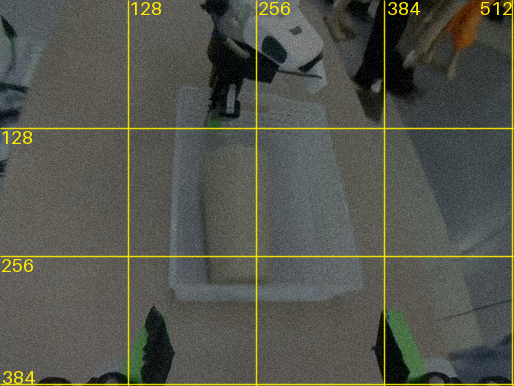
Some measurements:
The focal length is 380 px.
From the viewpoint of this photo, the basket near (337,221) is 46.4 centimeters away.
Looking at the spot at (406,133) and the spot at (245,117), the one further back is the spot at (406,133).
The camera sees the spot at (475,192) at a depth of 194.9 centimeters.
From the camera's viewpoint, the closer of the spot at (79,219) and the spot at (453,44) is the spot at (79,219).
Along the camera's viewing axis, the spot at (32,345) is 34.5 centimeters out.
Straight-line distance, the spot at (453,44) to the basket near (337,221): 257.3 centimeters.
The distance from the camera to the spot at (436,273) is 158.5 centimeters.
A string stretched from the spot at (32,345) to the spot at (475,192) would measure 220.2 centimeters.
